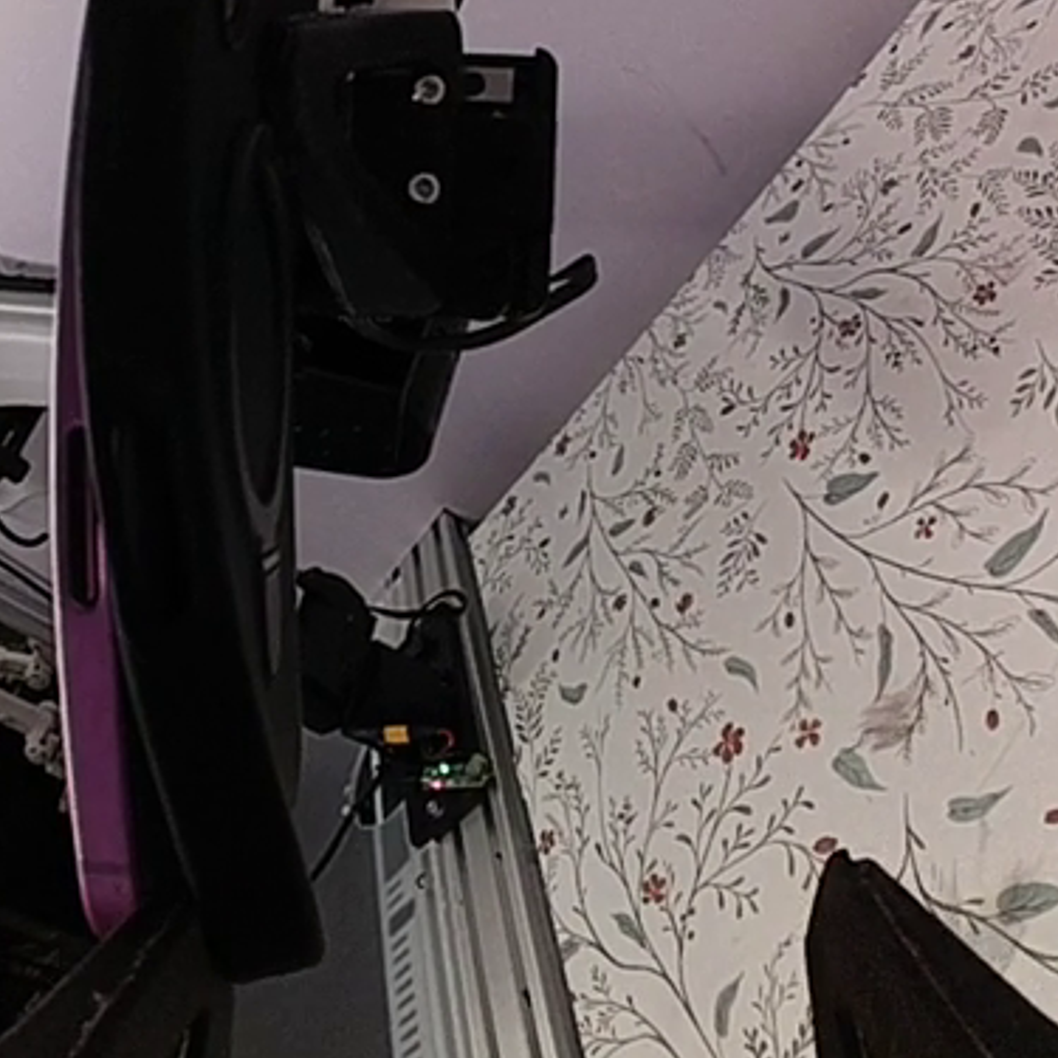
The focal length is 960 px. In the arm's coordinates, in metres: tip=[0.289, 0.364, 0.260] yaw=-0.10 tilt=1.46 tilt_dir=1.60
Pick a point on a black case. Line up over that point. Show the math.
Black case: pixel (207, 325)
Spot straight below the gripper: (519, 924)
Error right in the picture ~ 0.026 m, after correcting for the viewing angle (in raw pixels, the point is left of the landing spot)
Error up in the picture ~ 0.028 m
Picture right, in the arm's axes = (cos(yaw), sin(yaw)) = (cos(-0.10), sin(-0.10)) = (0.995, -0.100)
Picture up, in the arm's axes = (-sin(yaw), cos(yaw)) = (0.100, 0.995)
Move = error right * picture right + error up * picture up = 0.026 * (0.995, -0.100) + 0.028 * (0.100, 0.995) = (0.029, 0.025) m
New position = tip + move = (0.289, 0.364) + (0.029, 0.025) = (0.318, 0.389) m
Distance to move = sqrt(0.029**2 + 0.025**2) = 0.038 m
Lined up already (within 0.02 m)? 0.038 >= 0.02, so no
